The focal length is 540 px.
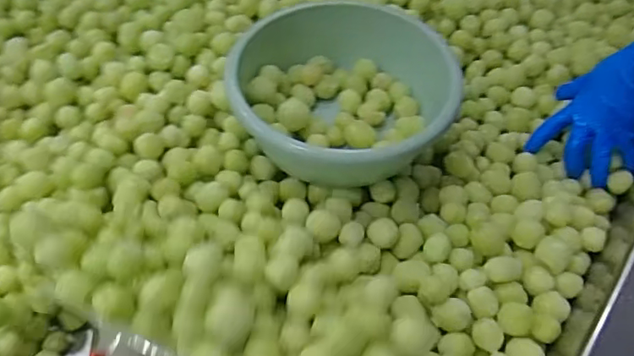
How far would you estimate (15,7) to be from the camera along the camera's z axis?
2.244 ft

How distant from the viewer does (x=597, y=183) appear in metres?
0.622

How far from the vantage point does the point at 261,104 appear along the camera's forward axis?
1.954 feet

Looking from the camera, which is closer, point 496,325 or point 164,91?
point 496,325

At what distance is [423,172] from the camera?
2.062 ft

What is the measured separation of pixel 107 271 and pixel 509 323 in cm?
34.9

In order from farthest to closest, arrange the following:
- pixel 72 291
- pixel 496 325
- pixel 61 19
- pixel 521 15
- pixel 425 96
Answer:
pixel 521 15 → pixel 61 19 → pixel 425 96 → pixel 496 325 → pixel 72 291

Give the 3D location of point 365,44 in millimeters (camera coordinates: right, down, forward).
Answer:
(57, -159, 664)

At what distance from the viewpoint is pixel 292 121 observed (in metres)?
0.593

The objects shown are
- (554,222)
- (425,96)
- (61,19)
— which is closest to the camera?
(554,222)

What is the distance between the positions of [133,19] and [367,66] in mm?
307

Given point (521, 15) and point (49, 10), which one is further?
point (521, 15)

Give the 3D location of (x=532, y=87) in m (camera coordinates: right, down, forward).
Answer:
(0.274, -0.115, 0.718)

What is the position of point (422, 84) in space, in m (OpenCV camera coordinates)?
(0.118, -0.104, 0.627)

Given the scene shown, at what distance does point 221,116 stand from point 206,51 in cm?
8.9

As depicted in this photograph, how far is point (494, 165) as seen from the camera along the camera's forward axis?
63.3cm

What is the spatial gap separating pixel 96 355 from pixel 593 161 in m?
0.552

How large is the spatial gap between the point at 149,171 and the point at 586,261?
0.451 meters

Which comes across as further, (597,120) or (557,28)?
(557,28)

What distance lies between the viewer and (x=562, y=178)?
64.1 centimetres

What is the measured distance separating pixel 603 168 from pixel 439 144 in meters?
0.176

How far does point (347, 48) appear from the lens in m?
0.675

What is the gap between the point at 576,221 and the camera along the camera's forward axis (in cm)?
57.0
